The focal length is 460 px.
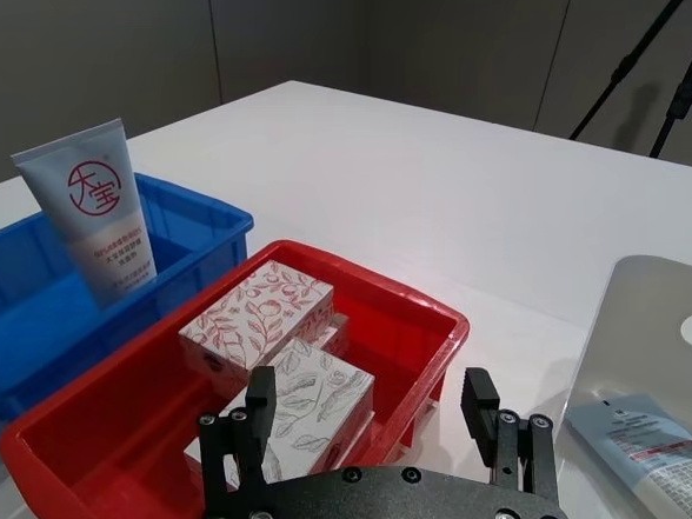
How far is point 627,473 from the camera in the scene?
1.032 feet

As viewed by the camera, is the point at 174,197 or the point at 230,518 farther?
the point at 174,197

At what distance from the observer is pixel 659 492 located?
0.987 feet

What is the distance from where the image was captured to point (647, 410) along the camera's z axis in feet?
1.20

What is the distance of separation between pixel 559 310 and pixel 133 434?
43.1 cm

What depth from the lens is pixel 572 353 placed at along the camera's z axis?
0.45 metres

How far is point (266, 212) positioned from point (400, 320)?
1.037 feet

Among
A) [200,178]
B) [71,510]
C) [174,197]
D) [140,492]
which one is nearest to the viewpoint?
[71,510]

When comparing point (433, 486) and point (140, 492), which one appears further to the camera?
point (140, 492)

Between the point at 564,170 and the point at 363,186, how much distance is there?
33.3 centimetres

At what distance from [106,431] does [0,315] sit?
23.5 cm

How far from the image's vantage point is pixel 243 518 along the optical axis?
10.7cm

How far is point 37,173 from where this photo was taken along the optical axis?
0.32 metres

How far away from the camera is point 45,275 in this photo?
1.615ft

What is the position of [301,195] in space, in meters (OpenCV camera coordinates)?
(-0.064, -0.093, 0.673)

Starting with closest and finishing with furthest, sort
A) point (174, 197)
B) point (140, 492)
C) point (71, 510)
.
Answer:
1. point (71, 510)
2. point (140, 492)
3. point (174, 197)

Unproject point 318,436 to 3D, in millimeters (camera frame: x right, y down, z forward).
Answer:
(-16, 103, 270)

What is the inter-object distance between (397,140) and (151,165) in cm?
41.3

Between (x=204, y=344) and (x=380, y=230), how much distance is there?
1.089 ft

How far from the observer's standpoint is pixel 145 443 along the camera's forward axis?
34.9 cm

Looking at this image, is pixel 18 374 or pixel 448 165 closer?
pixel 18 374

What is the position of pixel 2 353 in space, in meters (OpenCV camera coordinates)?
(-0.325, 0.089, 0.432)

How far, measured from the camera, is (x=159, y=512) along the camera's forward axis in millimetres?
308
